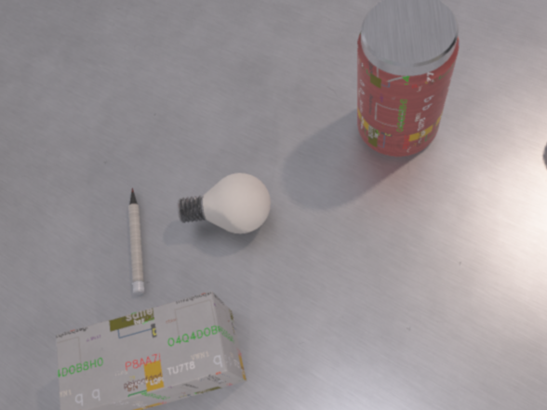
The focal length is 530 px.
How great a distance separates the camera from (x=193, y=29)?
0.658 m

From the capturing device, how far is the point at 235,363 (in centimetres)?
44.8

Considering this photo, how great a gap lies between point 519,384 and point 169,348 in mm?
293

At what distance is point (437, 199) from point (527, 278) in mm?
108

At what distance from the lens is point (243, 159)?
22.50 inches

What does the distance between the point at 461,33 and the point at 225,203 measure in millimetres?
339

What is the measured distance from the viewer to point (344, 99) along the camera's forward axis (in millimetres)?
584

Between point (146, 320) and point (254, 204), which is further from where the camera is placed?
point (254, 204)

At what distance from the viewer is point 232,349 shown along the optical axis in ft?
1.476

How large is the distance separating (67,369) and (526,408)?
14.79 inches

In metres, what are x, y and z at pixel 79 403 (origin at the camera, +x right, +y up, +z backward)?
(-0.151, -0.155, -0.412)

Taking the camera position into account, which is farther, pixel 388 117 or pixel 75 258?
pixel 75 258

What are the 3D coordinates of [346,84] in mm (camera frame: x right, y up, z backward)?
(82, 136, -592)

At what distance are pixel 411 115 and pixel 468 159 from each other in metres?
0.102

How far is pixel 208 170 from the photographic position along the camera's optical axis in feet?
1.877

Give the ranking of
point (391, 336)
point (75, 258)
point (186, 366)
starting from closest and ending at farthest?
point (186, 366) → point (391, 336) → point (75, 258)

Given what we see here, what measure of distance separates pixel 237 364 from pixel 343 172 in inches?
8.70

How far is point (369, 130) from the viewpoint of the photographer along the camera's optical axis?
1.708ft

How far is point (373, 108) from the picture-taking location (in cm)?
48.1

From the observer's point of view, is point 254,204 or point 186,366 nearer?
point 186,366

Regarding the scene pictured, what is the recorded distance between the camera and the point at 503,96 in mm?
556

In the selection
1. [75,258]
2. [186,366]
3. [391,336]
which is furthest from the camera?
[75,258]

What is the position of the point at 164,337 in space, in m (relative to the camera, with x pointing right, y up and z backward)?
(-0.087, -0.106, -0.423)
